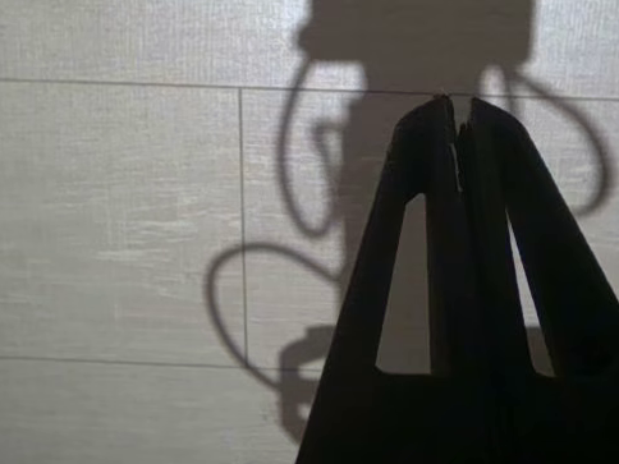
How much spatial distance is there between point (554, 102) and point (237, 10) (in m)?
0.201

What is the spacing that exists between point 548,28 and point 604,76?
0.046 metres

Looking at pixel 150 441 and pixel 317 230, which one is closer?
pixel 317 230

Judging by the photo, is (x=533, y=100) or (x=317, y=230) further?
(x=317, y=230)

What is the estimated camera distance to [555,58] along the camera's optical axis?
48.8 cm

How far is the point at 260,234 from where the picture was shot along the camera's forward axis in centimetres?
55.0

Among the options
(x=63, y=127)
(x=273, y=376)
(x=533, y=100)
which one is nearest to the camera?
(x=533, y=100)

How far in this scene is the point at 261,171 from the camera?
53.4 cm

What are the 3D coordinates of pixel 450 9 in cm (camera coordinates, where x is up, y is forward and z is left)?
(13.3, 48.4, -8.5)

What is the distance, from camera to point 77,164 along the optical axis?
54.5 cm

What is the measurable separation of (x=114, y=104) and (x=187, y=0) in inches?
3.19

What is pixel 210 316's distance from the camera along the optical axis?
1.892 ft

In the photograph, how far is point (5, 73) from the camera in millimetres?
528

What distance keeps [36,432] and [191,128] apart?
259 millimetres

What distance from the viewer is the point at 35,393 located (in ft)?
2.018

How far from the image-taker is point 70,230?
0.564m

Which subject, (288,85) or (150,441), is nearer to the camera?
(288,85)

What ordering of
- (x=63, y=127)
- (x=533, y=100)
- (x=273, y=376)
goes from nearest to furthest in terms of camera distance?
1. (x=533, y=100)
2. (x=63, y=127)
3. (x=273, y=376)

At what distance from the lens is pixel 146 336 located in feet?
1.929

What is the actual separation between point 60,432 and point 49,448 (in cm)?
1.7

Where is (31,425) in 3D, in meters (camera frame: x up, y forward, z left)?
(-0.135, 0.626, 0.195)

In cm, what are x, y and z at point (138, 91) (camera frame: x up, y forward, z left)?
(8.8, 52.3, 10.4)

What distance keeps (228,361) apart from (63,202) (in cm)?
15.2
